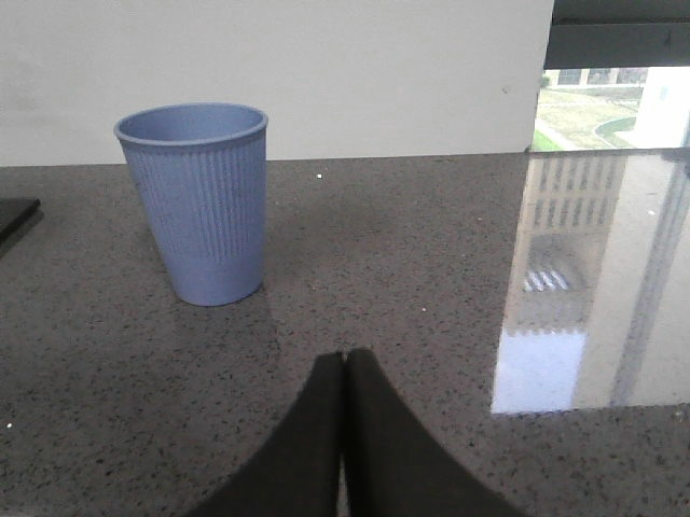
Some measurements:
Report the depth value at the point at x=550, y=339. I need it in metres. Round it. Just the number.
0.29

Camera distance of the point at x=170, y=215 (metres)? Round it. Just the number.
0.28

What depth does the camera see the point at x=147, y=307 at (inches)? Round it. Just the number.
13

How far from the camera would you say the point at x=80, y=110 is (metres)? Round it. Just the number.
0.52

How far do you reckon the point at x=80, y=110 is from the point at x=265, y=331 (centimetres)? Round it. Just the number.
36

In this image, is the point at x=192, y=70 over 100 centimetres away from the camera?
No

